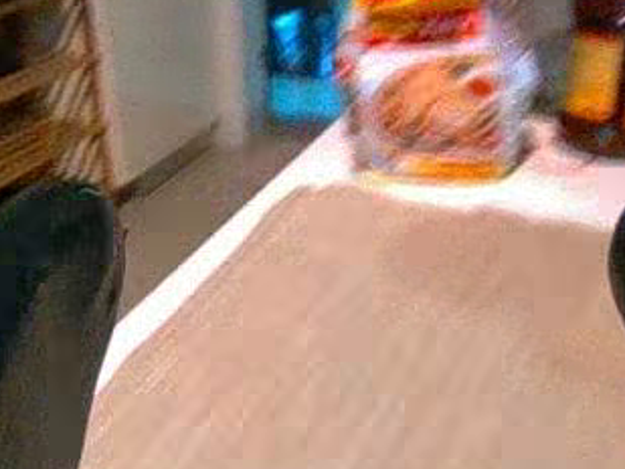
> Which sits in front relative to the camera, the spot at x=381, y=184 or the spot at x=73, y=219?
the spot at x=73, y=219
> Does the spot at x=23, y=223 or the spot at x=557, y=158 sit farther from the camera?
the spot at x=557, y=158
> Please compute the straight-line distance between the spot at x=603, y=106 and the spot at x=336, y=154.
~153 millimeters
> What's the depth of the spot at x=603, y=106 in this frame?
~455 millimeters
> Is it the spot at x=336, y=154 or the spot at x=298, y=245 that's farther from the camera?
the spot at x=336, y=154
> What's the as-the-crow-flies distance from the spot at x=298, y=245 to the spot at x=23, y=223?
~300 millimeters
